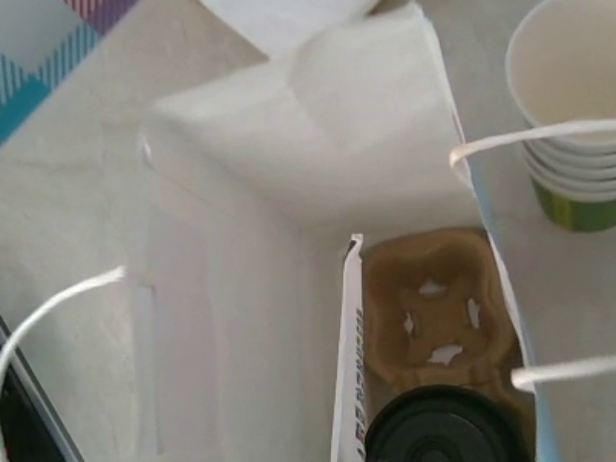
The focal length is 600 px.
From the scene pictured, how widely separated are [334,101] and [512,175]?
0.25 metres

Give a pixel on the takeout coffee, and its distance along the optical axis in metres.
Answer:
(443,445), 0.291 metres

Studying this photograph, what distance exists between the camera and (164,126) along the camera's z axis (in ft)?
0.82

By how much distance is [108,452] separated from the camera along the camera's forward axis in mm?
503

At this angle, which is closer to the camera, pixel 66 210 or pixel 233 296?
pixel 233 296

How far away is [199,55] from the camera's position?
61.2 centimetres

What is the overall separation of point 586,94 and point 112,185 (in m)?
0.45

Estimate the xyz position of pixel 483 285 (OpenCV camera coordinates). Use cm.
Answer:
(11.8, 3.7, 39.8)

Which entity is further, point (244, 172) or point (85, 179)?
point (85, 179)

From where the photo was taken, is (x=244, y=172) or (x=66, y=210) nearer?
(x=244, y=172)

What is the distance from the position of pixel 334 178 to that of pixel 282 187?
2.8cm

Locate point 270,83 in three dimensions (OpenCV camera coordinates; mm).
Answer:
(-14, -56, 236)

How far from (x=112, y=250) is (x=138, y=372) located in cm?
38.2

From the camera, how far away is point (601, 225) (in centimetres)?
38.9

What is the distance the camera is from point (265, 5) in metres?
0.52

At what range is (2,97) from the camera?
0.71m

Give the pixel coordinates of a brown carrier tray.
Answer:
(435,308)

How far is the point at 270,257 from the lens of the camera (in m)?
0.32

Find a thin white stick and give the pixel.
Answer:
(347, 348)

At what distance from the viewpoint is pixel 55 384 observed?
546 mm
